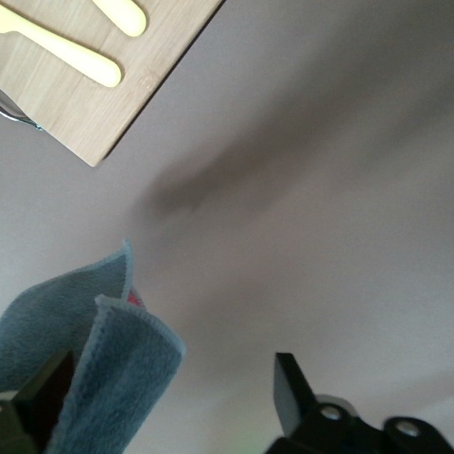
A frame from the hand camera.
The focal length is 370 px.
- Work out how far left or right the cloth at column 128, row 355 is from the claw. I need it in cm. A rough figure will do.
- 2 centimetres left, roughly.
